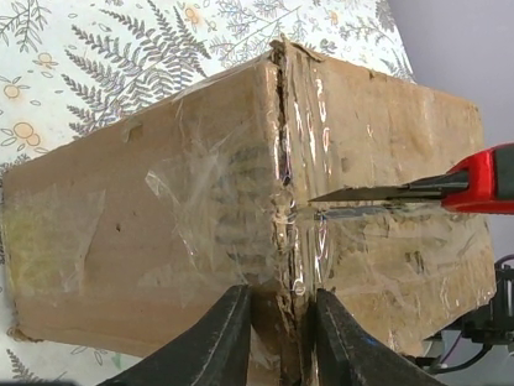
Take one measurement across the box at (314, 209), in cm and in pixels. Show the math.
Actual span: about 26.9 cm
Edge pixels: (19, 328), (481, 143)
Apparent span = sqrt((481 - 19)^2 + (328 - 143)^2) = 498 px
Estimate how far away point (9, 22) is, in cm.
29.5
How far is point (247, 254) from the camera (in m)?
0.143
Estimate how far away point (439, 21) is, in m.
0.687
